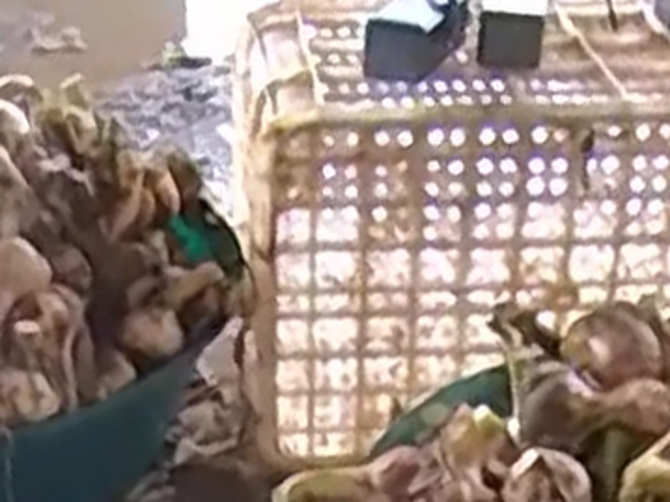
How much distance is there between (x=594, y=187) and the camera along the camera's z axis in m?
1.171

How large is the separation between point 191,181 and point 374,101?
0.230m

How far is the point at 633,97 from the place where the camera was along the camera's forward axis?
1.151 m

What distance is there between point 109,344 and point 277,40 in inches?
13.92

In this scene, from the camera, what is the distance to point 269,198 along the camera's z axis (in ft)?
3.767

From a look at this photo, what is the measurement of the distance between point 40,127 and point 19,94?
0.040 m

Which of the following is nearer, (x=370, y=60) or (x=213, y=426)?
(x=370, y=60)

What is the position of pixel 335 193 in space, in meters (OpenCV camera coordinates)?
(0.000, -0.046, 1.155)

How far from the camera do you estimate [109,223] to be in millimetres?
1181

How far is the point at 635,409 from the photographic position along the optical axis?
93.5cm

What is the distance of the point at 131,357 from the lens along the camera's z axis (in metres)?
1.117

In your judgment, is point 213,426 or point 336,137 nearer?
point 336,137

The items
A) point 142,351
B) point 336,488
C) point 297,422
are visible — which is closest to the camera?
point 336,488

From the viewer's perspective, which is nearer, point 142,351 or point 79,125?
point 142,351

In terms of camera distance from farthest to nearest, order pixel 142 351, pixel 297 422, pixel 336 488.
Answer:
pixel 297 422 → pixel 142 351 → pixel 336 488

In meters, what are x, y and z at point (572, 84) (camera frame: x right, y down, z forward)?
(0.194, -0.136, 1.194)

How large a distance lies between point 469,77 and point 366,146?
120 mm

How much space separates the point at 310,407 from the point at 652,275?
0.308m

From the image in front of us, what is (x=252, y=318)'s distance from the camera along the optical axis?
1194 mm

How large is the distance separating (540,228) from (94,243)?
1.192 feet

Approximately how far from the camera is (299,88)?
1.187 m

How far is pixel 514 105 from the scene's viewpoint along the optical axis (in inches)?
45.37

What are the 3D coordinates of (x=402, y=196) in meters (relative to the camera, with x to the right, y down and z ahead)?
(0.054, -0.043, 1.160)
